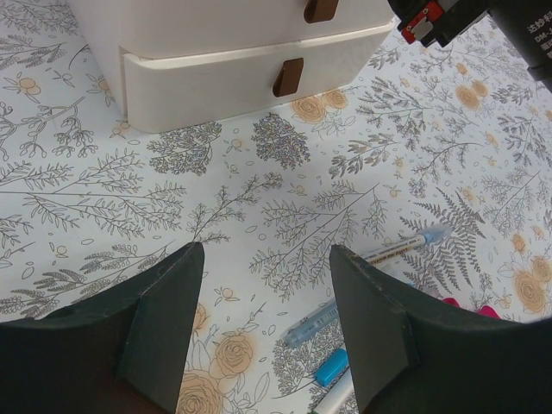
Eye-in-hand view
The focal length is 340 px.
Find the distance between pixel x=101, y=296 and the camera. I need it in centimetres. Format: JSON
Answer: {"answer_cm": 8.7}
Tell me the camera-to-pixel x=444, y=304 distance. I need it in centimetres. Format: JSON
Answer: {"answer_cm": 8.3}
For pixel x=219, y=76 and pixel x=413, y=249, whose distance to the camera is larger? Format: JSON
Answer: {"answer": "pixel x=413, y=249"}
